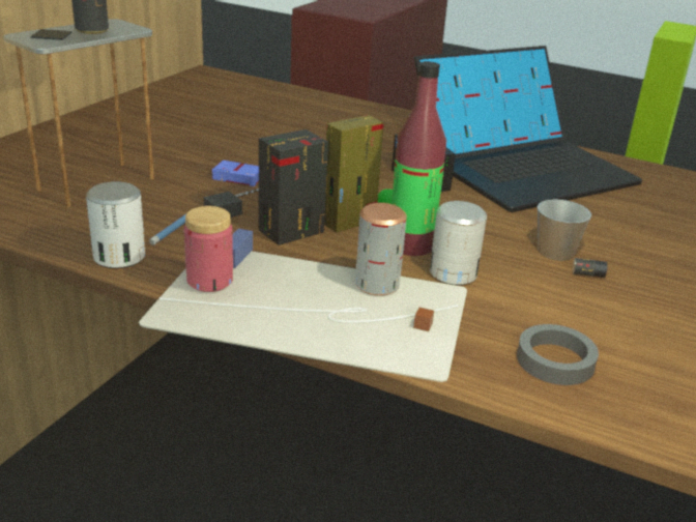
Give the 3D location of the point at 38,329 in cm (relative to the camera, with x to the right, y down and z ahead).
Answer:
(-70.3, 15.7, 184.4)

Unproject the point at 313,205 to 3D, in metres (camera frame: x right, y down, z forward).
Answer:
(-0.056, -0.089, 1.282)

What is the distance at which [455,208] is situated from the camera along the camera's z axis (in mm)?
1175

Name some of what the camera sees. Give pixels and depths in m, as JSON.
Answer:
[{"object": "box", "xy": [351, 170], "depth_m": 1.284}, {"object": "pen", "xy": [167, 231], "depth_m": 1.277}, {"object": "can", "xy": [458, 242], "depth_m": 1.157}, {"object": "block", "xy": [225, 202], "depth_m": 1.342}]

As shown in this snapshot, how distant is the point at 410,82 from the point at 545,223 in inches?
48.56

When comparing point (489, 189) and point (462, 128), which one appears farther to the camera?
point (462, 128)

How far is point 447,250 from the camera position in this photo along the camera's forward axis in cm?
116.8

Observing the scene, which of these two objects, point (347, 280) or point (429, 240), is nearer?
point (347, 280)

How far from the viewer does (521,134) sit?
1.702 m

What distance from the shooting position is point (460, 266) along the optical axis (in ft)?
3.857

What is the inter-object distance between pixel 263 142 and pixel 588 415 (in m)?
0.628

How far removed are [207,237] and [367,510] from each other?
933mm

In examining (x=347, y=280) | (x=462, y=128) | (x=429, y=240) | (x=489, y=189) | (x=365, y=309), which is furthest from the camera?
(x=462, y=128)

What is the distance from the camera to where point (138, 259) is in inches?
47.01

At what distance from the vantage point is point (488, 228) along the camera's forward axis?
4.504ft

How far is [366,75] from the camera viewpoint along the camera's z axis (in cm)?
209.5

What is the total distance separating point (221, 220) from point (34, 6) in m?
0.799

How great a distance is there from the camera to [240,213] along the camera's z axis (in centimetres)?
136.2
